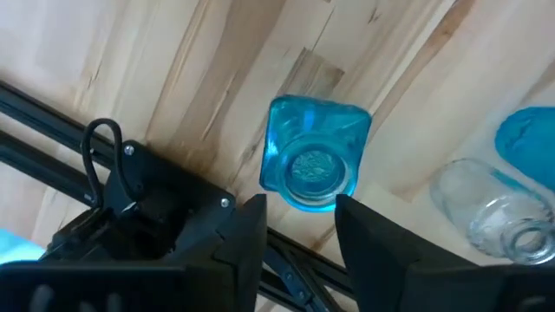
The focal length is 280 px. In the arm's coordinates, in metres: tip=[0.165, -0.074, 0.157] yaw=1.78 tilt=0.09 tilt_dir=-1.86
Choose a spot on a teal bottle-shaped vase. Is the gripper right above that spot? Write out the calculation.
Teal bottle-shaped vase: at (316, 130)
Going straight down, the gripper lands at: (304, 168)
Offset right in the image ≈ 0.007 m
Offset up in the image ≈ 0.018 m
Image right, in the arm's axes = (cos(yaw), sin(yaw)) = (cos(1.78), sin(1.78)) = (-0.208, 0.978)
Image up, in the arm's axes = (-sin(yaw), cos(yaw)) = (-0.978, -0.208)
Move = offset right × image right + offset up × image up = 0.007 × (-0.208, 0.978) + 0.018 × (-0.978, -0.208) = (-0.019, 0.003) m
Goal = tip + move = (0.165, -0.074) + (-0.019, 0.003) = (0.146, -0.071) m
Distance to move = √((-0.019)² + 0.003²) = 0.019 m
Lined up (within 0.02 m)? 0.019 < 0.02, so yes
